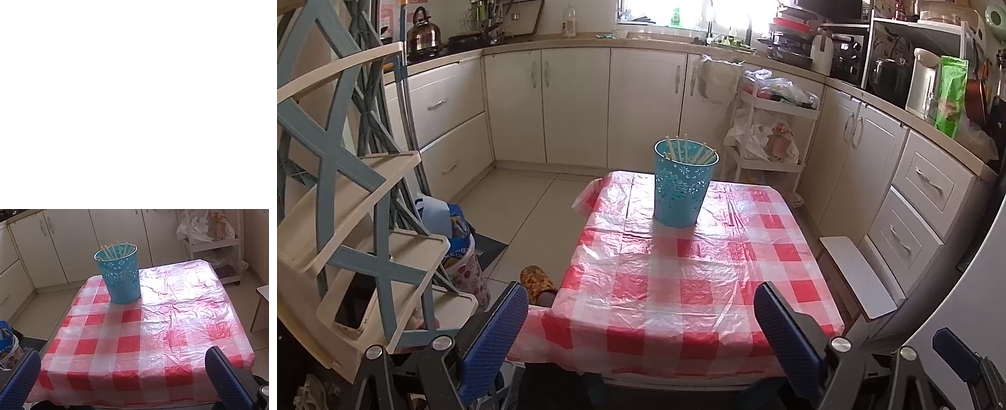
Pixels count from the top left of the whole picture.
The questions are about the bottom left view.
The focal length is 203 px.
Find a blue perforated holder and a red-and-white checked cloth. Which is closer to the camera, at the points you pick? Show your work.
Blue perforated holder: pixel (120, 277), depth ≈ 58.6 cm
Red-and-white checked cloth: pixel (148, 337), depth ≈ 49.2 cm
Compare the depths: 49.2 < 58.6
Closer: red-and-white checked cloth
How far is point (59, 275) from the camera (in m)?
1.722
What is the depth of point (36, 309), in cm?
163.6
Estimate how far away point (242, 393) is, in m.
0.073
